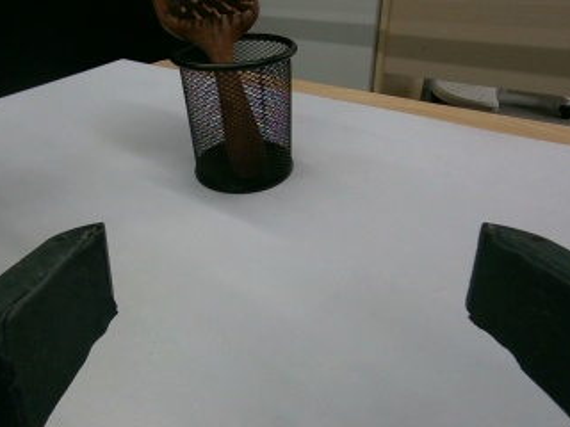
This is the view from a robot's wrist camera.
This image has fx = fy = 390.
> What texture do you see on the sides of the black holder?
Its sides are an open wire mesh.
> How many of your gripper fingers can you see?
Two fingers
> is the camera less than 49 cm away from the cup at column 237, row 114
yes
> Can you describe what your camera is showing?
A black mesh holder with a brown wooden utensil in it stands on a white tabletop, with my two dark gripper fingers at the sides of the view.
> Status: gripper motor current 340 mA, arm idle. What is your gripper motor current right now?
My gripper motor current is 340 mA.
